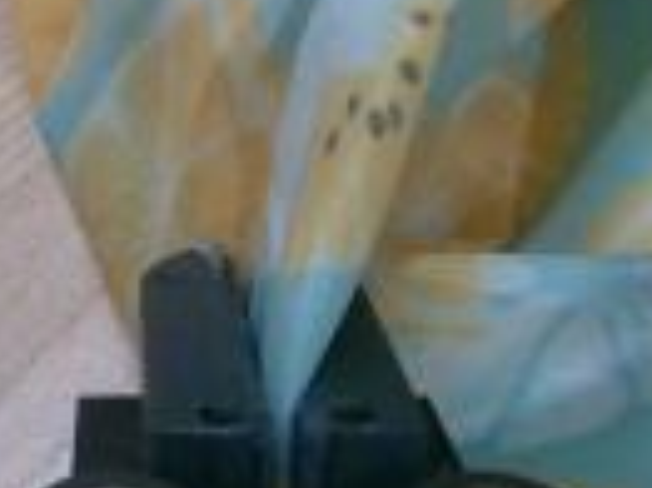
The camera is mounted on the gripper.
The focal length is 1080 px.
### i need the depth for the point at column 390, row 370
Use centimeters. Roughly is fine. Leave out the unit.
8

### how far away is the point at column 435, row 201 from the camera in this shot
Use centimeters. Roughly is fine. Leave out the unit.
11

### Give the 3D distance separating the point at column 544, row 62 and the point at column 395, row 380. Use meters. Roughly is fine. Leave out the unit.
0.05

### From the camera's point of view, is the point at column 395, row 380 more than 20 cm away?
no

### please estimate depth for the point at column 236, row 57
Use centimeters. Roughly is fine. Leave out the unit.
10

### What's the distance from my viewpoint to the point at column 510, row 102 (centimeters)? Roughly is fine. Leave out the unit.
11

